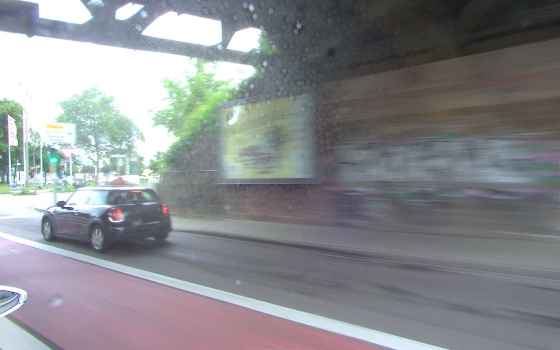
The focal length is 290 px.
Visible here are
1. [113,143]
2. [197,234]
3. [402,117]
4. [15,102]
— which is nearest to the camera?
[402,117]

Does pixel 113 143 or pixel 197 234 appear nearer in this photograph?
pixel 197 234

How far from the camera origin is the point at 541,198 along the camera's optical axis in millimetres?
6004

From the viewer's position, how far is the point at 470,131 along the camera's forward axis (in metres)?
6.69

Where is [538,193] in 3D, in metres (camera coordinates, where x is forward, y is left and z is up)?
(6.03, -5.44, -0.27)

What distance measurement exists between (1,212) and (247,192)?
1318cm

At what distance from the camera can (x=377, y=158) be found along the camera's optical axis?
25.5 feet

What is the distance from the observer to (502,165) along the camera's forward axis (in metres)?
6.38

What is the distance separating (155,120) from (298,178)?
68.3 ft

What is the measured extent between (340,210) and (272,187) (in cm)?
243

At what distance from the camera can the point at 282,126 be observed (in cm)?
909

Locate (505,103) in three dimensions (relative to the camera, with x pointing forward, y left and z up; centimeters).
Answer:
(635, -499, 164)

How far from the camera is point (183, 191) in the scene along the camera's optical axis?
11782 millimetres

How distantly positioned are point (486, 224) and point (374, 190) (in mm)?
2592

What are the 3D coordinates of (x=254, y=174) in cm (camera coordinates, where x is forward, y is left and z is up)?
(969, 87, 20)

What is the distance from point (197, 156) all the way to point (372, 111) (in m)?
6.94

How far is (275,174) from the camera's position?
30.3 feet

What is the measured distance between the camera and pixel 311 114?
845 centimetres

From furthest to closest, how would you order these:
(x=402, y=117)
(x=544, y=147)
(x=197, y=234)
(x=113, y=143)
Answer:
(x=113, y=143) > (x=197, y=234) > (x=402, y=117) > (x=544, y=147)

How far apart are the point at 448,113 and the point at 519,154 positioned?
1688 mm

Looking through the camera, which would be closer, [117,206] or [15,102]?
[117,206]

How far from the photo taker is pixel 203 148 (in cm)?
1132

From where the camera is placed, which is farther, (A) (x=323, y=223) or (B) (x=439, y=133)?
(A) (x=323, y=223)
